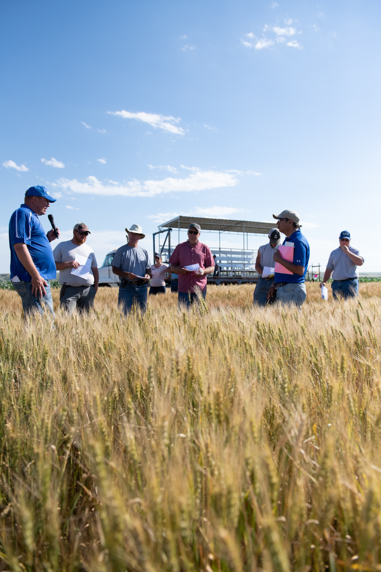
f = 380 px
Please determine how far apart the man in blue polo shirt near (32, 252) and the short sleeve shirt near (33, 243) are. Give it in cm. ~8 centimeters
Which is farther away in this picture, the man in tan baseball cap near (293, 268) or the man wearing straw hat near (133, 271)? the man wearing straw hat
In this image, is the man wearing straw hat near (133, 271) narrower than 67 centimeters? yep
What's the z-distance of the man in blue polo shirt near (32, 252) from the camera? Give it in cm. ~336 centimeters
